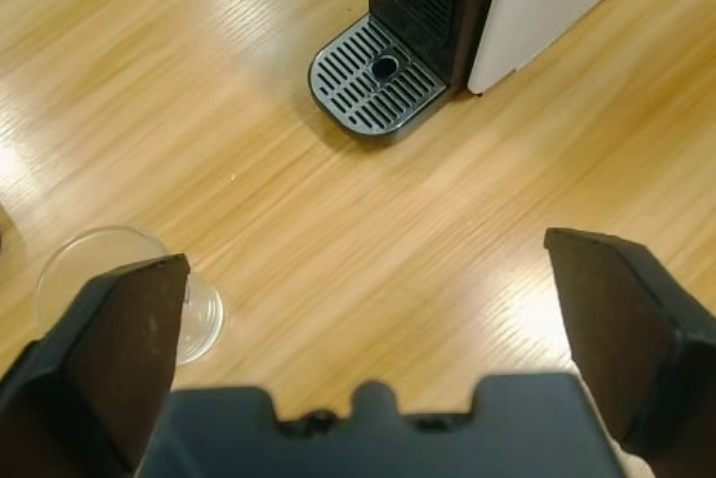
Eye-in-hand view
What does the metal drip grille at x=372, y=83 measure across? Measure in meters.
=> 0.081 m
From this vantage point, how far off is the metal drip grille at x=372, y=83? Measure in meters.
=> 0.322 m
